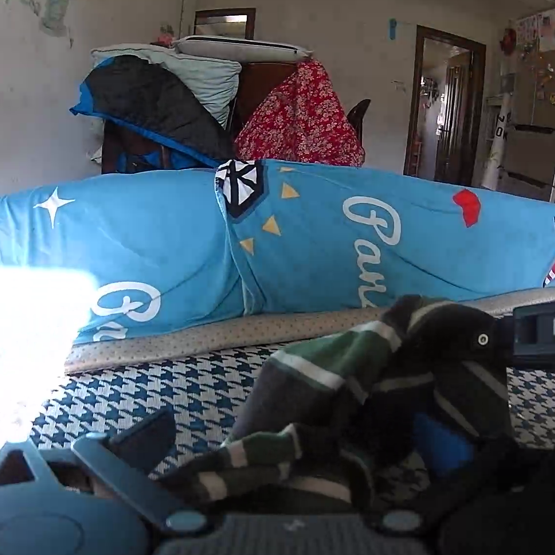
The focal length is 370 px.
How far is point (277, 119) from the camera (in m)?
1.095
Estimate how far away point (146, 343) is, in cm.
35.2
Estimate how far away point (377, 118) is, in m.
3.325
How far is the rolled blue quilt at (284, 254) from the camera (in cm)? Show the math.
Physical span ≈ 17.7 cm
Opposite edges: (275, 161), (291, 313)
Apparent span = sqrt((291 - 275)^2 + (313 - 161)^2) = 153 px
Distance from the camera = focal length * physical span / apparent span = 370 * 17.7 / 153 = 42.8 cm
